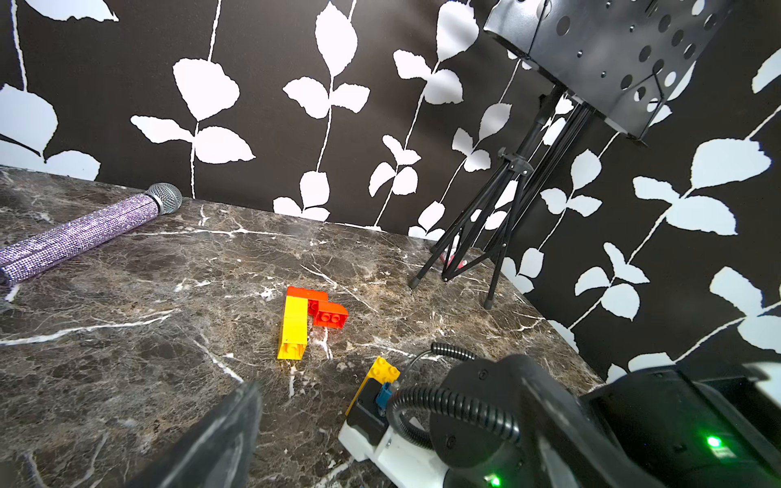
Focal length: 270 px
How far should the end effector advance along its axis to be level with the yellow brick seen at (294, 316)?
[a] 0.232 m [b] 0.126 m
[a] 0.232 m
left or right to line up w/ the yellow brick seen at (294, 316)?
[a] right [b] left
[b] left
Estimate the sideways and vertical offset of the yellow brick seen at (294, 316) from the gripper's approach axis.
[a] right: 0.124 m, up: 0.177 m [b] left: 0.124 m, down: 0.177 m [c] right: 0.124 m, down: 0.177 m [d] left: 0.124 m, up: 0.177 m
[b] left: 0.124 m, down: 0.177 m
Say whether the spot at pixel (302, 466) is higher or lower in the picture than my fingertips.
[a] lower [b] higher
[a] lower
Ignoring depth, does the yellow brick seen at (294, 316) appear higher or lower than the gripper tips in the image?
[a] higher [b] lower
[a] higher
